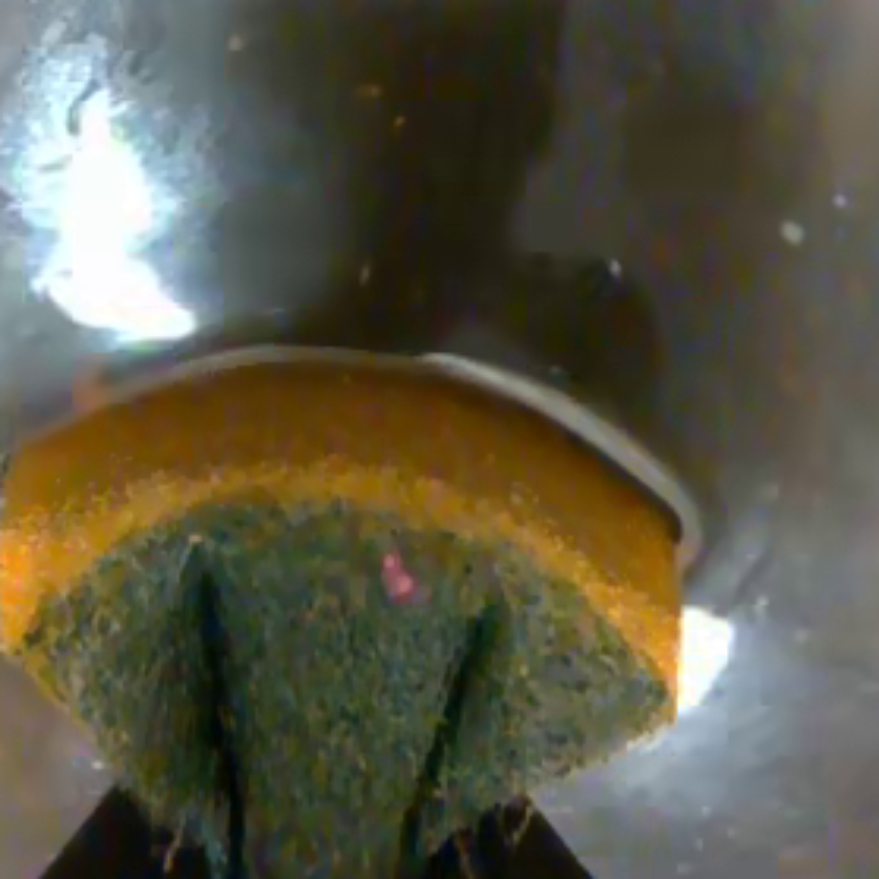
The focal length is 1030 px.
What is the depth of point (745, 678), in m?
0.091
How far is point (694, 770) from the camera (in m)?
0.095
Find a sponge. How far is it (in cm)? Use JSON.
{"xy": [341, 493], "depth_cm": 7.2}
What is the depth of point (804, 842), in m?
0.097
